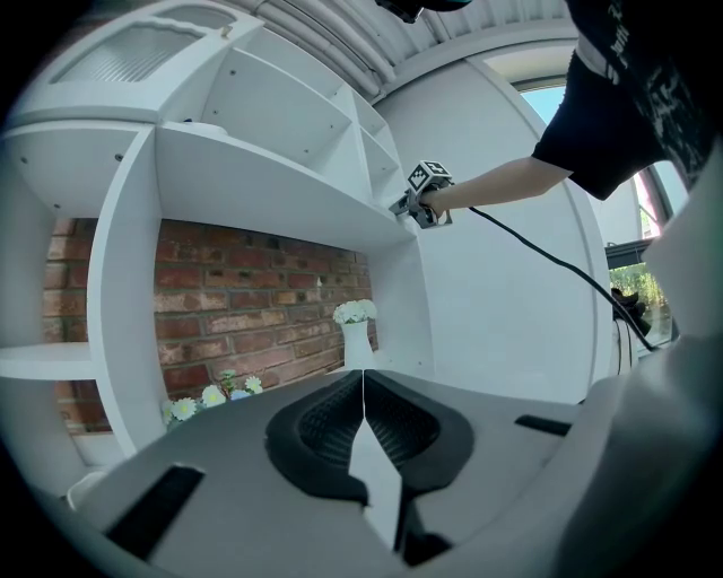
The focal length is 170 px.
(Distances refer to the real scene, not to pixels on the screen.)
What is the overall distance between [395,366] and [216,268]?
70.1 centimetres

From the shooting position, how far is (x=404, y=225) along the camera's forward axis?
518mm

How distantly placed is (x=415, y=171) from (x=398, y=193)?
270 mm

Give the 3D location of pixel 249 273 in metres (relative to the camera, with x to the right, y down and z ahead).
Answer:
(-0.314, -0.041, 0.423)

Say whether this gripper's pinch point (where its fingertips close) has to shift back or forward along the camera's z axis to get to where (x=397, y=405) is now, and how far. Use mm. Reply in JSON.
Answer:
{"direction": "back", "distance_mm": 36}

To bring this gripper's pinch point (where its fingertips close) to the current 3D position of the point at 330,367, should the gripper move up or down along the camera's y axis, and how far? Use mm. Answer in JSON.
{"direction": "down", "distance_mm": 239}

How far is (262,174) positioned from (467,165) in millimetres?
965

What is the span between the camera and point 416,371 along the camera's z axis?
603 mm

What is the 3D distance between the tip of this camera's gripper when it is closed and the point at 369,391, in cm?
1.7

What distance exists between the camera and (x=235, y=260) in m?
0.397

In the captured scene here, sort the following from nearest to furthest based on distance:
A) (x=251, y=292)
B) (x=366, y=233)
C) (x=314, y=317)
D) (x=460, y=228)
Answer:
(x=251, y=292)
(x=366, y=233)
(x=314, y=317)
(x=460, y=228)

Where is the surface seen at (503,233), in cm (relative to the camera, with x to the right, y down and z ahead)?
(63.8, -25.1, 62.1)

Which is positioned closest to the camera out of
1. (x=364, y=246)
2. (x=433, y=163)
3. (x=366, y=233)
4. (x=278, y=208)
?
(x=278, y=208)

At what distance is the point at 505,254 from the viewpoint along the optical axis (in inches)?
24.47

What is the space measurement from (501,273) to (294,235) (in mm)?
839

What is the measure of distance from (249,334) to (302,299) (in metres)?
0.200

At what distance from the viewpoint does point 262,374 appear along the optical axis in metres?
0.406

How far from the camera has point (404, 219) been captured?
0.523 metres

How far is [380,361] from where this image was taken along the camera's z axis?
25.86 inches

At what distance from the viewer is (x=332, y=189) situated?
0.940ft

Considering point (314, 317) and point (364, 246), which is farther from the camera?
point (364, 246)

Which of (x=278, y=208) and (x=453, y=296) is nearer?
(x=278, y=208)

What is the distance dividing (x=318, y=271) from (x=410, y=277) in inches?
13.53

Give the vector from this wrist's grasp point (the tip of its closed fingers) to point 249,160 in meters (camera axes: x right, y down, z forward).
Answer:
(-0.167, -0.234, 0.071)

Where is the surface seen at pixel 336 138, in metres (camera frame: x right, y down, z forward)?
(-0.080, -0.468, 0.425)

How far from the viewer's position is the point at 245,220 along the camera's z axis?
331mm
